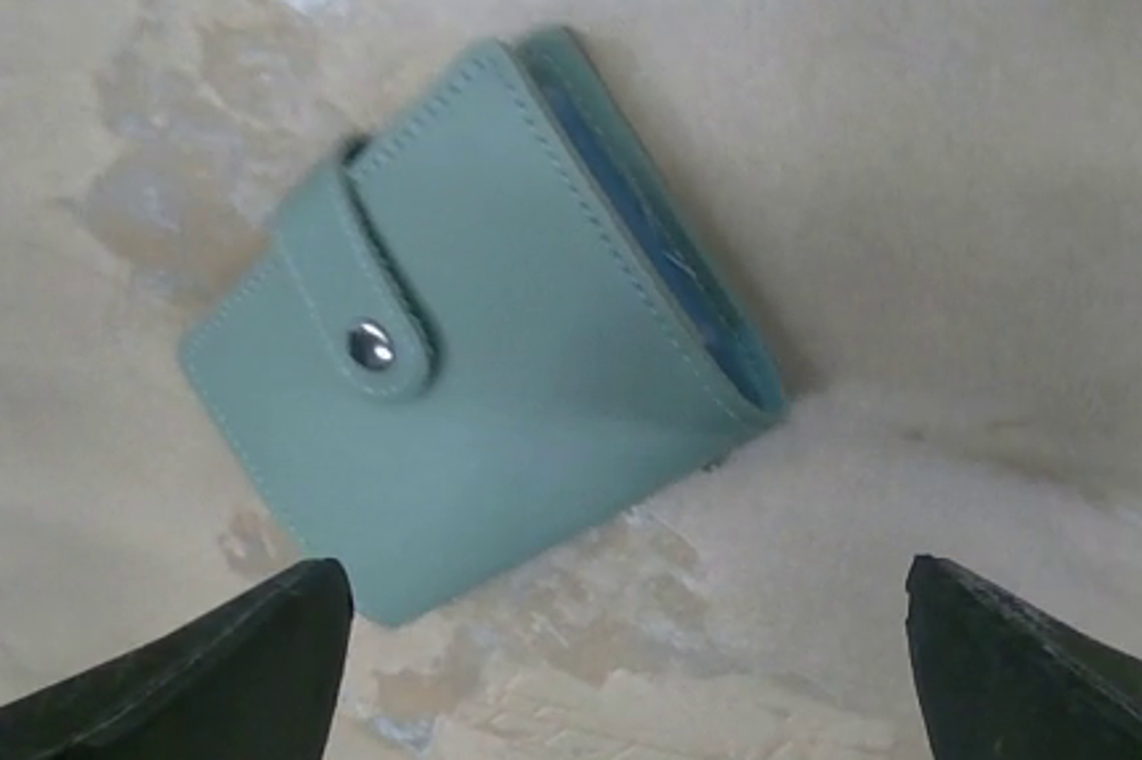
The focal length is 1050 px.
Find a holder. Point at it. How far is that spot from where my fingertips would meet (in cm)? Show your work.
Where the fingertips would meet: pixel (622, 583), depth ≈ 14.9 cm
Holder: pixel (468, 362), depth ≈ 18.0 cm
Ahead = object depth - fingertip depth = 18.0 - 14.9 = 3.1 cm
Right of the fingertips ≈ -2.7 cm
Down from the fingertips ≈ -3.4 cm
Total distance = √(ahead² + right² + down²) = √(3.1² + (-2.7)² + (-3.4)²) = 5.3 cm
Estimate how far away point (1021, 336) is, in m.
0.16
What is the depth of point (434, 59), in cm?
18.1
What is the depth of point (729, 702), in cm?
21.3
